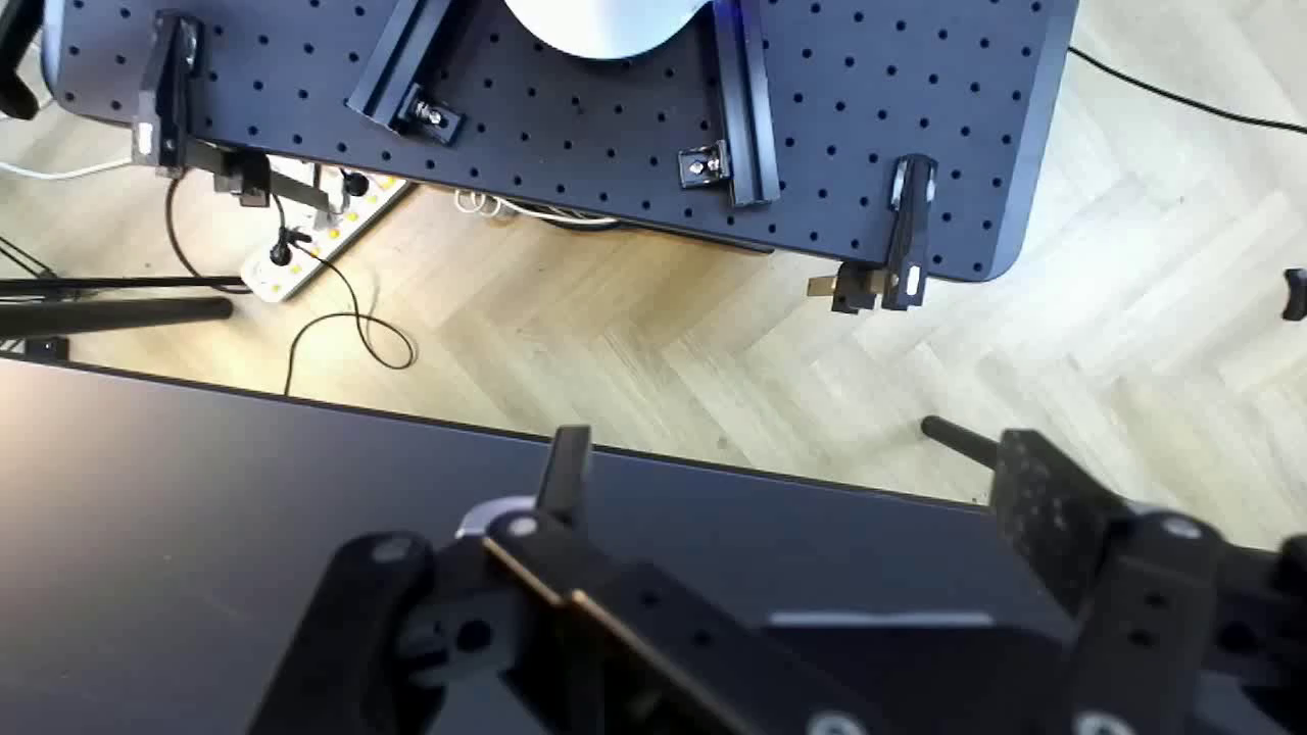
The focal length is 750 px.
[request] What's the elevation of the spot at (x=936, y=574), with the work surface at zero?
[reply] Its height is 0 millimetres.
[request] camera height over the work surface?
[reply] The camera is at 537 millimetres.
